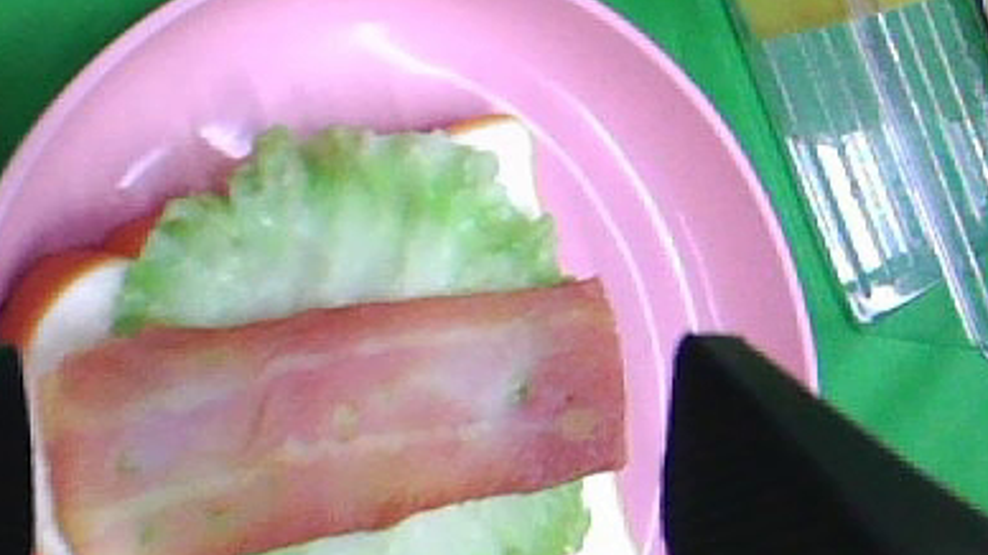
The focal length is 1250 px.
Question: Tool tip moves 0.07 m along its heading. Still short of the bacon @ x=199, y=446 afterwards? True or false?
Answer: true

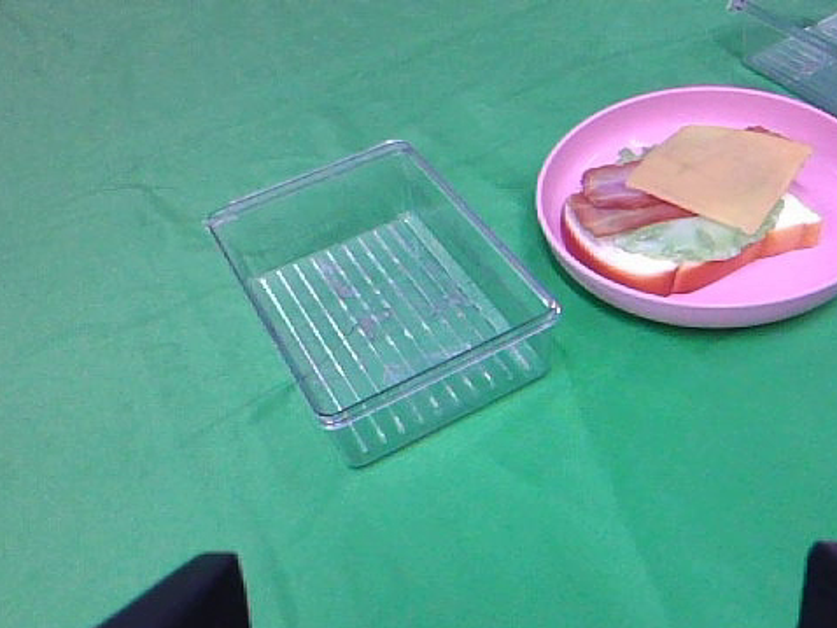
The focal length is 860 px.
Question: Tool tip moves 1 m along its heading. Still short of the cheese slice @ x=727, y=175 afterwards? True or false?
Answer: false

